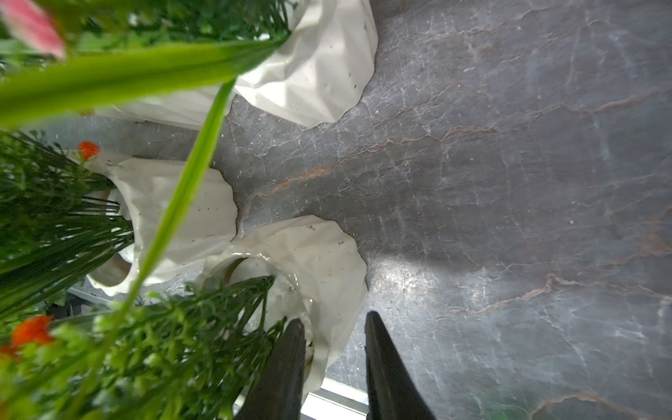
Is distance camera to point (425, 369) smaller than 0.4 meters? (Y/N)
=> Y.
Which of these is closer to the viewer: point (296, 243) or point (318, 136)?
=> Point (296, 243).
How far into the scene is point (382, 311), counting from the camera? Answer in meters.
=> 0.178 meters.
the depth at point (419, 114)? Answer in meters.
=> 0.156 meters.
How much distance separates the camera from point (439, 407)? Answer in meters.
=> 0.170 meters.
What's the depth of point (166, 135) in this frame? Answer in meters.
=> 0.242 meters.
